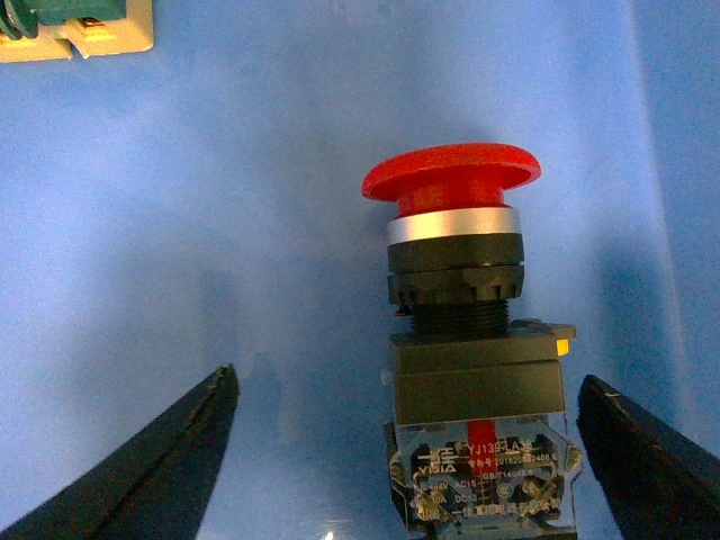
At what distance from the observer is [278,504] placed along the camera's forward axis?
0.112 metres

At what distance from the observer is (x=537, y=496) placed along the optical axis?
0.082 meters

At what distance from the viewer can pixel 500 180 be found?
3.45 inches

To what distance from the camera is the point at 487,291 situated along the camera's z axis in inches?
3.35

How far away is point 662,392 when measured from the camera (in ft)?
0.369

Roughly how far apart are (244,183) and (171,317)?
40mm

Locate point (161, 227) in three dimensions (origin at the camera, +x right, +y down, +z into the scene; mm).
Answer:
(-53, -13, 120)

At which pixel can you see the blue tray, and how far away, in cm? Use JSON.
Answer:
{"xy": [226, 225], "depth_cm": 12.0}

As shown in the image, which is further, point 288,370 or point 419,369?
point 288,370

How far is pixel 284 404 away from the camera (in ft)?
0.376

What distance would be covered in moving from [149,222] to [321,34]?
70mm

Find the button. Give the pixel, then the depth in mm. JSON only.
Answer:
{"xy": [461, 339], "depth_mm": 84}

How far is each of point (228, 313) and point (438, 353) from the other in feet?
0.197

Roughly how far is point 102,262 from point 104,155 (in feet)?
0.097

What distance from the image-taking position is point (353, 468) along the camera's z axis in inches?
4.42

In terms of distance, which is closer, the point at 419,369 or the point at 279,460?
the point at 419,369

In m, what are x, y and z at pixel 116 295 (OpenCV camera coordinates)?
(-0.065, 0.005, 0.119)

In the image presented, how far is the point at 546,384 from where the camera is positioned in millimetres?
81
